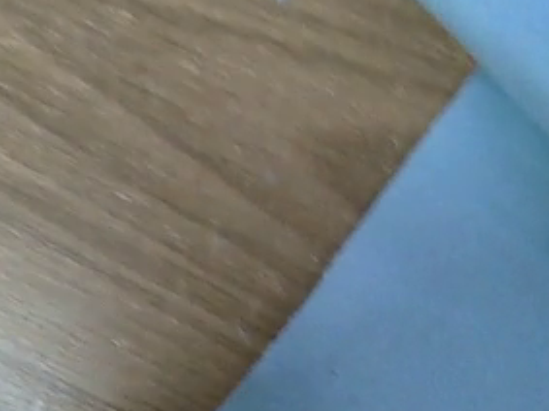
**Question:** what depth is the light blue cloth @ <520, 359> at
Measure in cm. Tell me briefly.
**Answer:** 9.9cm from the camera.

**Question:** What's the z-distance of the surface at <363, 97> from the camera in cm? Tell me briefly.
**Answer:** 9.6cm from the camera.

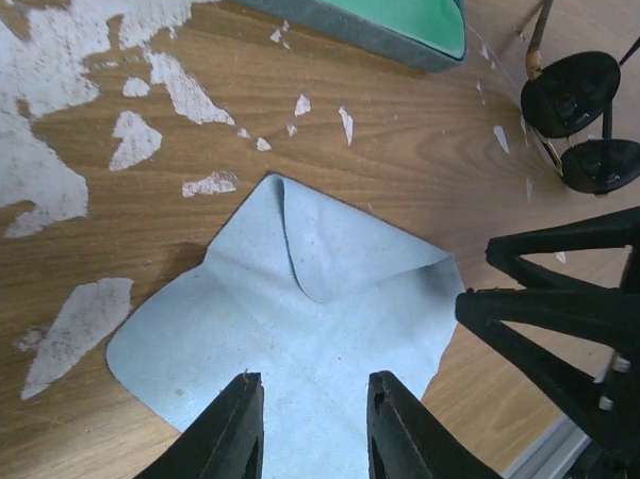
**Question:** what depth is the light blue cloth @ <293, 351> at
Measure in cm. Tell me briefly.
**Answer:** 15.5cm from the camera.

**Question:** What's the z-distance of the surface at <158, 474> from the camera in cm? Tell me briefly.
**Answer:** 5.4cm from the camera.

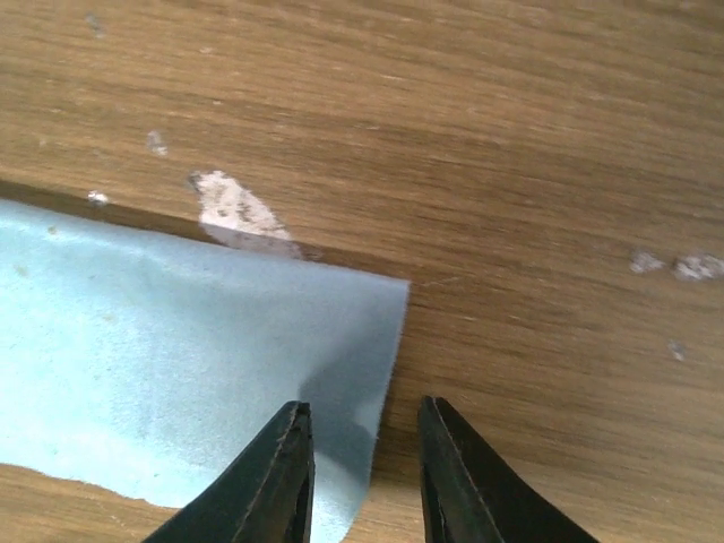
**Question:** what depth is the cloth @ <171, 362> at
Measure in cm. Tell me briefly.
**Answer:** 9.8cm from the camera.

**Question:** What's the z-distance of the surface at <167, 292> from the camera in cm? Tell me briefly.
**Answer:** 9.4cm from the camera.

